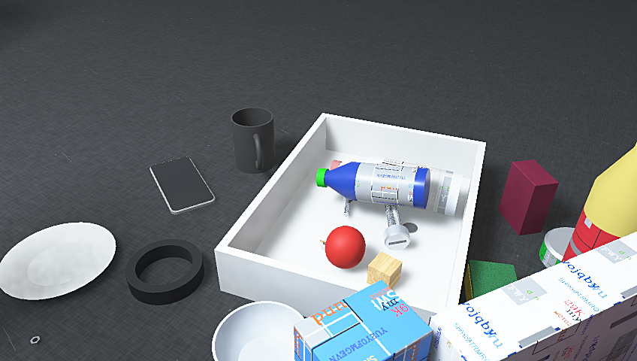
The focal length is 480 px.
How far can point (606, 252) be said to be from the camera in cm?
46.3

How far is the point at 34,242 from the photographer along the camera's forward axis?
0.71m

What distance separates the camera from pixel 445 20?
163.8 cm

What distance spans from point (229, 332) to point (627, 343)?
426 mm

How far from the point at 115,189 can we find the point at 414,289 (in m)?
0.53

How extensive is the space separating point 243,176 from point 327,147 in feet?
0.58

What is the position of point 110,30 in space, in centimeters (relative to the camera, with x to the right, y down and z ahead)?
(-65.6, -47.1, 152.2)

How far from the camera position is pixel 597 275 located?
0.44 metres

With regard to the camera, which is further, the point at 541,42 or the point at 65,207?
the point at 541,42

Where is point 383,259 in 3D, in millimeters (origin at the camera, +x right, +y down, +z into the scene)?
(88, 107, 654)

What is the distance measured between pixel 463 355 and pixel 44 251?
0.61 meters

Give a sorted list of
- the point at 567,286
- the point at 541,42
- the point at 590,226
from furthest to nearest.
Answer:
the point at 541,42 → the point at 590,226 → the point at 567,286

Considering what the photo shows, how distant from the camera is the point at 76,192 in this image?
830 mm

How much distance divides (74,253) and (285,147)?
16.60 inches

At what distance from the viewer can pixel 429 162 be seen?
0.88m

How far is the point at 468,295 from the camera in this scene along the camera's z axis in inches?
24.90

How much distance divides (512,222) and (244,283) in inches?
16.91

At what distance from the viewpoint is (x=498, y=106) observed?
43.89 inches

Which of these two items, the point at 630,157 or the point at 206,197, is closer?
the point at 630,157

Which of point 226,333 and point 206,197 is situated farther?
point 206,197

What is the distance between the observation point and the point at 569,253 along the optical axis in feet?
1.94

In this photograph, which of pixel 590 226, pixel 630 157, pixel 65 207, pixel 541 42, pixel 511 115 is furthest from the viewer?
pixel 541 42

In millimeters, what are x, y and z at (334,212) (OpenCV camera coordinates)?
(26, 52, 788)
